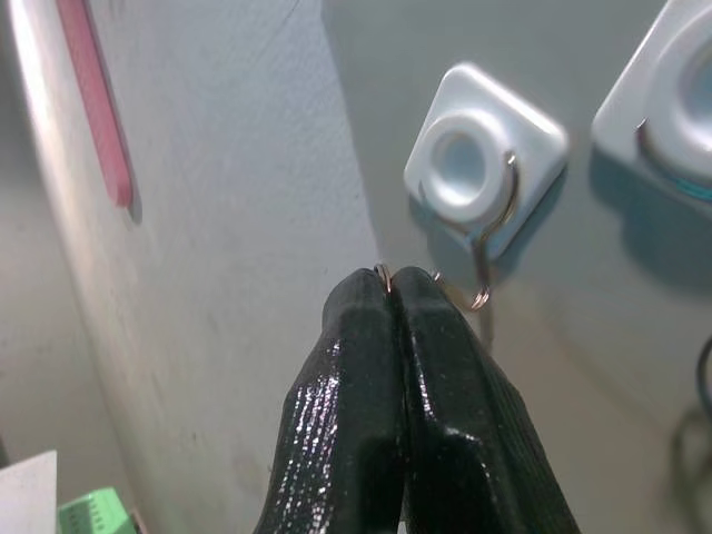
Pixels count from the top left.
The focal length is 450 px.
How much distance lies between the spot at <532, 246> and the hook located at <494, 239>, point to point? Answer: 1.0 cm
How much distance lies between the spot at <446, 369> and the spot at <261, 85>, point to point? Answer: 18.2 cm
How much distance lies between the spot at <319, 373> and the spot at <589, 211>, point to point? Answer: 6.9 cm
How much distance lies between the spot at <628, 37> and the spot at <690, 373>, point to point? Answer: 6.5 cm
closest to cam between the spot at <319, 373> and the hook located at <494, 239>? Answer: The spot at <319, 373>
